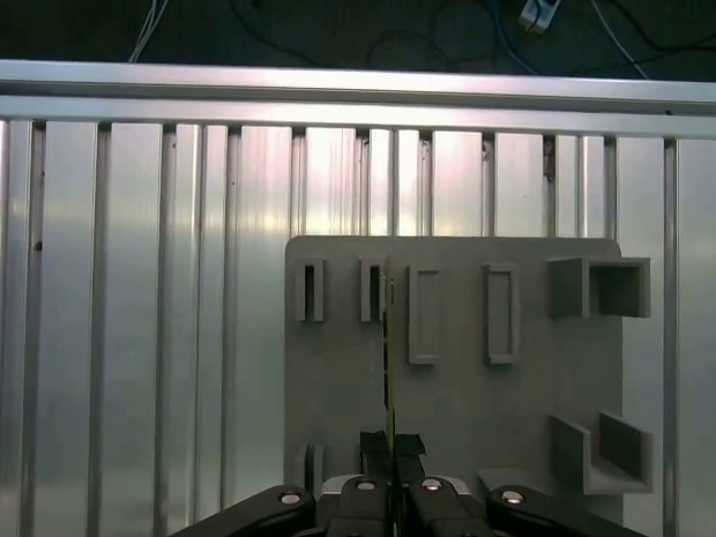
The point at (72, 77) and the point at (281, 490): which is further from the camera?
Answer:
point at (72, 77)
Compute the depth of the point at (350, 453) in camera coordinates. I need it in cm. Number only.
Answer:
27.0
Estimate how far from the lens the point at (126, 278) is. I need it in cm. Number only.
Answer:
27.9
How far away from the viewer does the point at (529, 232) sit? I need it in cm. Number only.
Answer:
28.8
